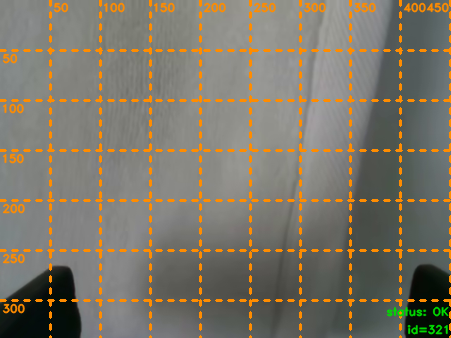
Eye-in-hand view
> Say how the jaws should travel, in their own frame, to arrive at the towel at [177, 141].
0.021 m to the left, 0.027 m up, 0.043 m forward
